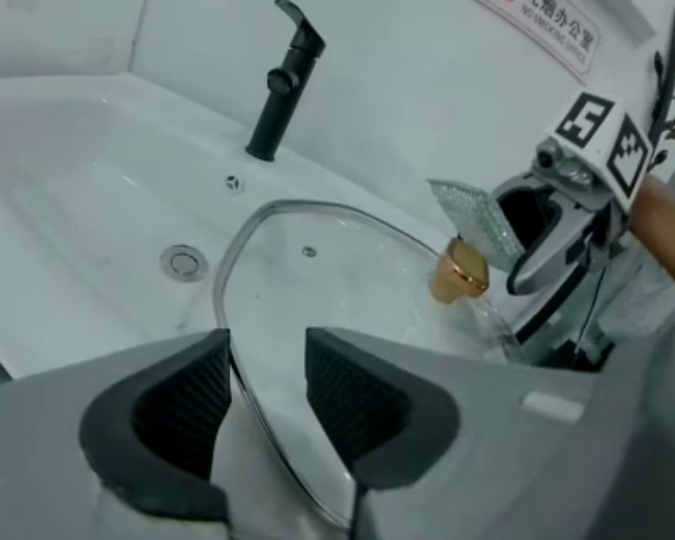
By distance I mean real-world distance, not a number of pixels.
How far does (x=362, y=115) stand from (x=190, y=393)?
1.387ft

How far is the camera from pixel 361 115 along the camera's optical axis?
37.0cm

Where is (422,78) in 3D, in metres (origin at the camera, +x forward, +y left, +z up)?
(0.333, -0.150, 0.284)

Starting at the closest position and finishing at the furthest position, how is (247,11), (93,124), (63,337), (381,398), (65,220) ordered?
(381,398)
(63,337)
(65,220)
(93,124)
(247,11)

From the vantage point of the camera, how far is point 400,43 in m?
0.304

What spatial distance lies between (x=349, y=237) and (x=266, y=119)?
19.2 centimetres

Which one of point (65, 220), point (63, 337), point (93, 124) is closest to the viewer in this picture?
point (63, 337)

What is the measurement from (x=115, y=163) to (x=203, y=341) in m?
0.386

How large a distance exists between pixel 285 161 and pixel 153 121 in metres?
0.209

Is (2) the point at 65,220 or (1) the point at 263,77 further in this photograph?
(1) the point at 263,77

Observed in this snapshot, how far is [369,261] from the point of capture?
1.125ft

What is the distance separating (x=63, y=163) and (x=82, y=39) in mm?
264

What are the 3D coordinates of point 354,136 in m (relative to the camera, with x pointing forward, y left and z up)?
(0.389, -0.036, 0.216)

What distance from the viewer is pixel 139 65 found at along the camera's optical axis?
12.17 inches

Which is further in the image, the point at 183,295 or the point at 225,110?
the point at 225,110

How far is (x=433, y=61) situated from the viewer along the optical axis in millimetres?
318

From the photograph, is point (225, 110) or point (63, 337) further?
point (225, 110)

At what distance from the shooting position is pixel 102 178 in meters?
0.256

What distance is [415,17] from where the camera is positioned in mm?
280

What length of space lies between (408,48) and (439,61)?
0.052 meters

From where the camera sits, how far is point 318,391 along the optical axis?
11.5 cm

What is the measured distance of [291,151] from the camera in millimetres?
385

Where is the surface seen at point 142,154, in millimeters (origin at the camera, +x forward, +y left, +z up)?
(276, 283, 161)
